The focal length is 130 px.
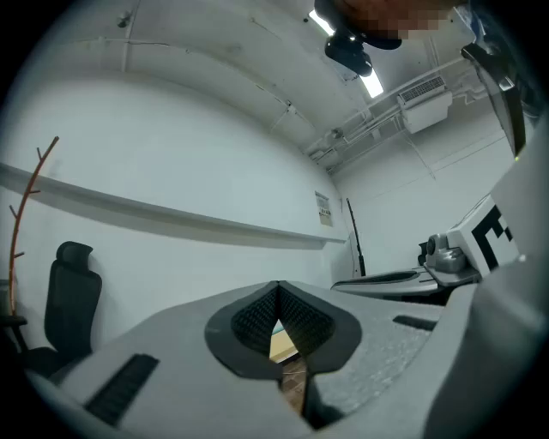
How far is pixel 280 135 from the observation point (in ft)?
6.461

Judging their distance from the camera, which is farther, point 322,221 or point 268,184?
point 322,221

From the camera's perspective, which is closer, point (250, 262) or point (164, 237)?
point (164, 237)

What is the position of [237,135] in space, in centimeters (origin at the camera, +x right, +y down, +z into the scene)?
(-44.6, -97.9, 132.5)

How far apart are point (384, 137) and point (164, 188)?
11.373ft

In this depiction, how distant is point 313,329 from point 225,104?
87.73 inches

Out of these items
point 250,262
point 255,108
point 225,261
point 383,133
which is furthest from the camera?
point 383,133

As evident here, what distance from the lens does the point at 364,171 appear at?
2244 mm

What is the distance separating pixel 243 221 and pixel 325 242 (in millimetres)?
1382

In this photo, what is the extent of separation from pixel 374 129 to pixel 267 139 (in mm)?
1979

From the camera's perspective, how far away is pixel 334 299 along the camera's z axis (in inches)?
2.58

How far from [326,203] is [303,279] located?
137.6 centimetres

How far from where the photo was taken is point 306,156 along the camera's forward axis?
2.318 metres

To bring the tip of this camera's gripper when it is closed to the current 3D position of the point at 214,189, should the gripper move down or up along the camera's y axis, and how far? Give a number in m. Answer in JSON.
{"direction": "up", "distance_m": 0.283}

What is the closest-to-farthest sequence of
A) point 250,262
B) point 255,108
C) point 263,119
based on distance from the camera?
point 250,262 < point 255,108 < point 263,119

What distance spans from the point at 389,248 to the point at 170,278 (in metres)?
2.827

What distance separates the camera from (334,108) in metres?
1.518

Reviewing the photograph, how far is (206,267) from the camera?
889 mm

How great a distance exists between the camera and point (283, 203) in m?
1.431

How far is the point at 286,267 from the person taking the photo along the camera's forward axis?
4.543 ft

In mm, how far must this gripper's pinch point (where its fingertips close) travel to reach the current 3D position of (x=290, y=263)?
1414

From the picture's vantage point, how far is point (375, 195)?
2.038 metres

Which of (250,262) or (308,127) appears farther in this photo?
(308,127)

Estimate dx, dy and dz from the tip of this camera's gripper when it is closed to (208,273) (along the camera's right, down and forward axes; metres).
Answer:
(-0.519, 0.371, 0.776)

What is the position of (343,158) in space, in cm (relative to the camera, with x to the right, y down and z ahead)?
(149.0, -133.1, 249.8)

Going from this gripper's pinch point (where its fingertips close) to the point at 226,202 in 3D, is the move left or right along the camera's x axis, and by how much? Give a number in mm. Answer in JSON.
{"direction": "left", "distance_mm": 403}

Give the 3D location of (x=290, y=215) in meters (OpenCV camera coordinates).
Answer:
(0.167, -0.035, 1.441)
